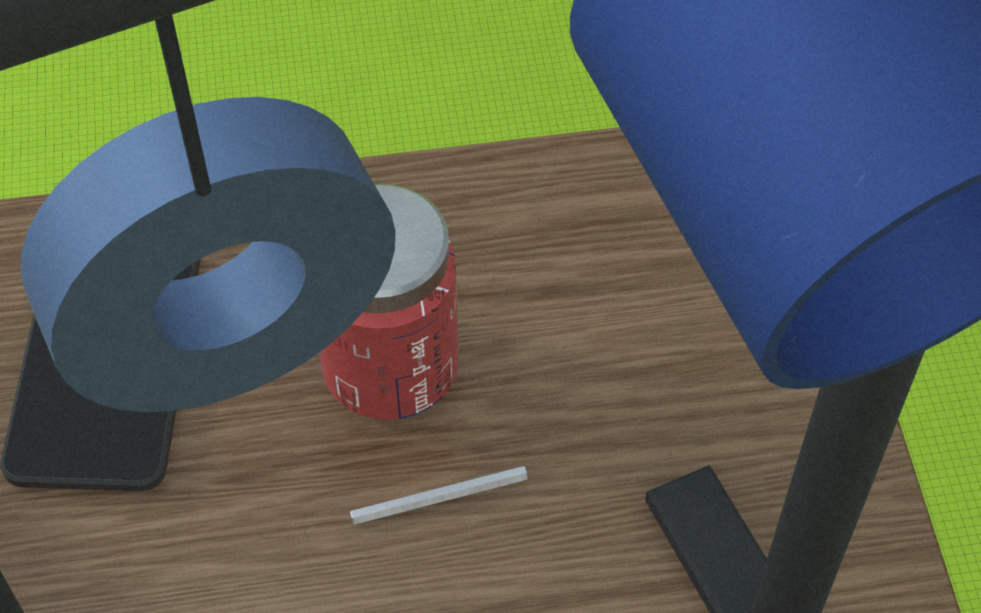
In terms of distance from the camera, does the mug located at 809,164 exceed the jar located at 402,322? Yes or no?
No
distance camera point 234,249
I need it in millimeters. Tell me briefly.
About 792 mm.
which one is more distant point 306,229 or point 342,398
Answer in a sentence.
Point 342,398 lies farther out.
